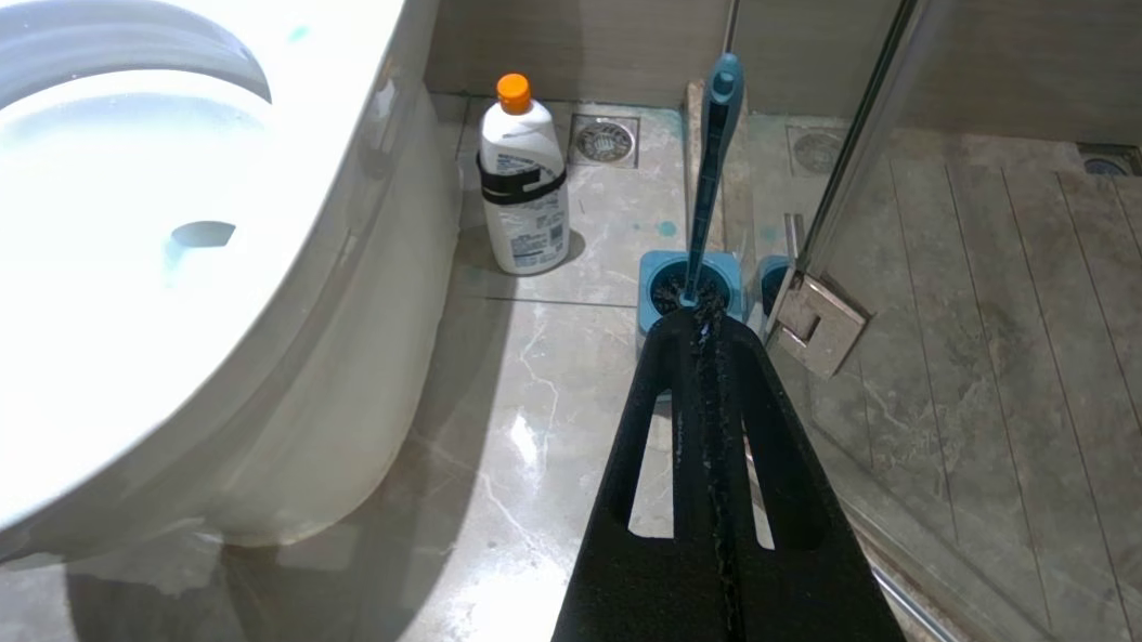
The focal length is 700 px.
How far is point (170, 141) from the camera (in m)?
0.57
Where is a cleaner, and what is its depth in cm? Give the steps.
Location: (523, 175)
Endpoints: (480, 180), (565, 168)
Span in the image = √((565 - 480)² + (180 - 168)²) = 86 px
Physical span ≈ 8.8 cm
Depth = focal length · physical span / span in the image = 700 · 8.8 / 86 = 71.6 cm
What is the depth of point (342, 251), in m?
0.44
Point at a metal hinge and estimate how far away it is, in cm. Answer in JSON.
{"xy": [820, 319], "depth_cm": 49.1}
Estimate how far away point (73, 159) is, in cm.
54.2
